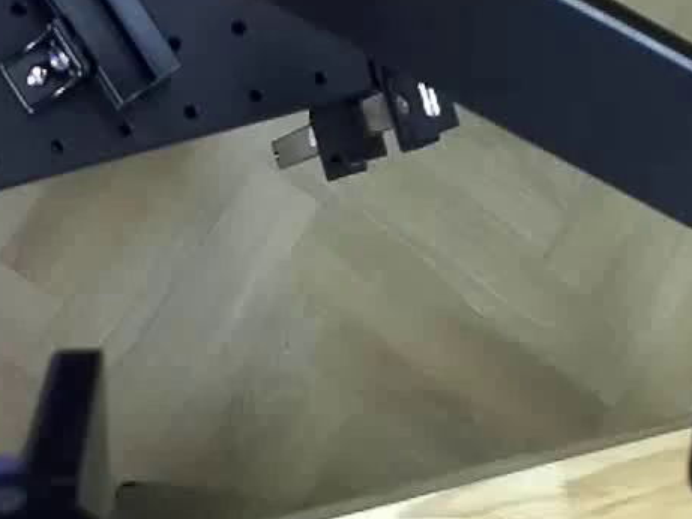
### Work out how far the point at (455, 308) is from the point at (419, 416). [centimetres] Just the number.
14.2

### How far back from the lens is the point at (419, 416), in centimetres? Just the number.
139.4

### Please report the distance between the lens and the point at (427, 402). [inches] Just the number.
55.0

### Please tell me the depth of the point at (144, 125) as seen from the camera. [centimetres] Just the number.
47.0

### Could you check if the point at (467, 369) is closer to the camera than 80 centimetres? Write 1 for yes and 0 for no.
0

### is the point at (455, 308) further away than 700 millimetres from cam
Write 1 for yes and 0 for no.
1

